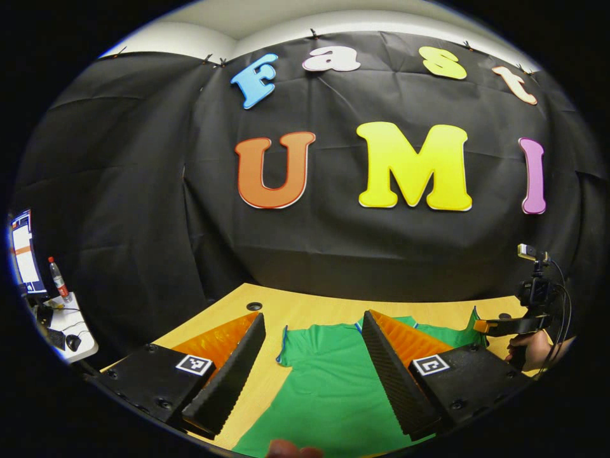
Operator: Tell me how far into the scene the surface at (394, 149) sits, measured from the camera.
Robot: 48.9 cm.
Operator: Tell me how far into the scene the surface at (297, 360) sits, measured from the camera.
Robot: 33.6 cm.
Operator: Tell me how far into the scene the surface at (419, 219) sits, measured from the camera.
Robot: 49.4 cm.
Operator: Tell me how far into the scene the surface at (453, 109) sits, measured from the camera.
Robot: 39.4 cm.
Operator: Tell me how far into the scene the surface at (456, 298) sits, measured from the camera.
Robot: 49.0 cm.
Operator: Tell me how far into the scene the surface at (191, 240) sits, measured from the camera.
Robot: 75.5 cm.
